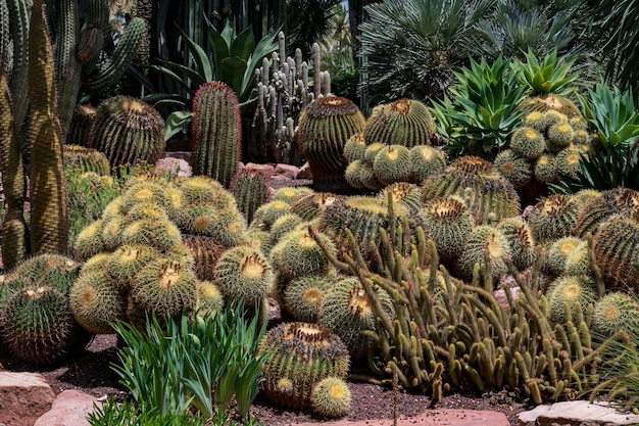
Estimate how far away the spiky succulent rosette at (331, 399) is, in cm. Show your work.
Edges: (310, 398), (352, 397)
Actual size ≈ 23.7 cm
Size in pixels = √((352 − 310)² + (398 − 397)²) = 42 px
Focal length ≈ 930 px
Depth = focal length × actual size / size in pixels = 930 × 23.7 / 42 = 524.8 cm
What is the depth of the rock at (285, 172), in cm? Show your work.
Edges: (274, 166), (297, 174)
Actual size ≈ 33.6 cm
Size in pixels = √((297 − 274)² + (174 − 166)²) = 24 px
Depth = focal length × actual size / size in pixels = 930 × 33.6 / 24 = 1302.0 cm
